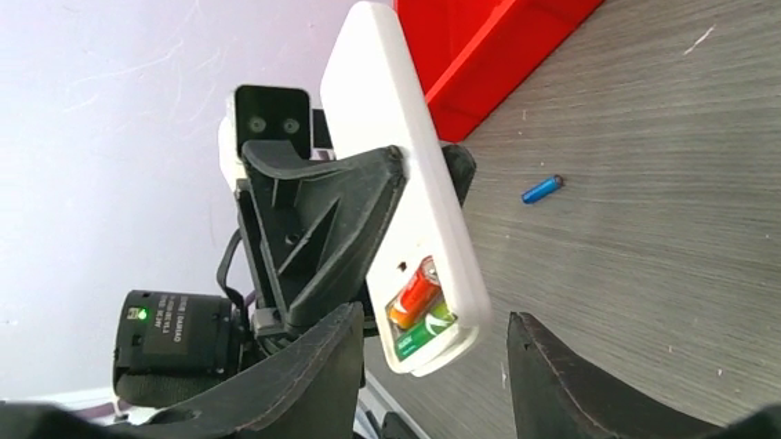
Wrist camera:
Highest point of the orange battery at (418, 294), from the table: 21 cm
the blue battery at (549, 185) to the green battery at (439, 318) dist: 30 cm
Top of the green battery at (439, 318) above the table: 20 cm
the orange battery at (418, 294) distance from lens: 17 cm
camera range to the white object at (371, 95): 19 cm
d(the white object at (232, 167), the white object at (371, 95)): 13 cm
